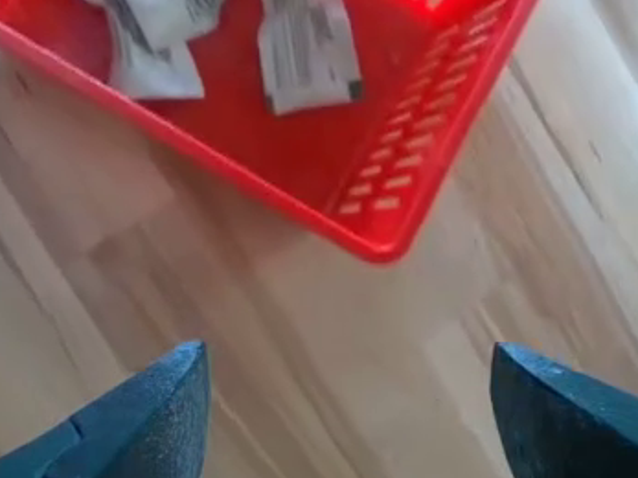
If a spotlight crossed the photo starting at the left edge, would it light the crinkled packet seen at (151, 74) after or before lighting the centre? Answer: before
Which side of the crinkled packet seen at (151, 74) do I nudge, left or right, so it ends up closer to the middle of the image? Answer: left
